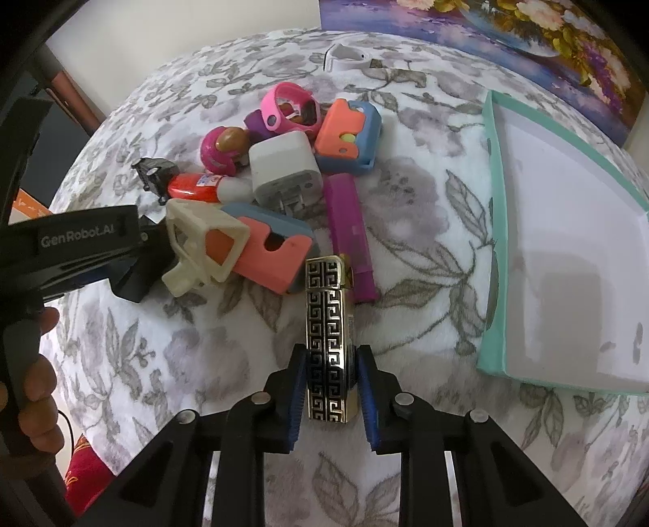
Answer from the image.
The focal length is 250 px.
Can you tell me which is farther away, point 443,195 or point 185,226?
Answer:
point 443,195
I'd like to know the distance between the teal-rimmed white tray at 498,227 and point 443,195. Use inches.
Answer:
1.7 inches
the depth at point 471,315 in inches?
Answer:
4.9 inches
Is the separation between the teal-rimmed white tray at 498,227 and the camera under 2 inches?
Answer:
no
Depth reading at point 439,209 in inches?
Answer:
5.6 inches
Tell me: point 170,370 or point 149,186, which is nearer the camera?
Answer:
point 170,370
Determine whether point 344,427 is located at a distance greater than 7 inches from the camera.
Answer:
no
Say how far point 149,186 is from point 439,209. Use inches.
Answer:
9.1 inches
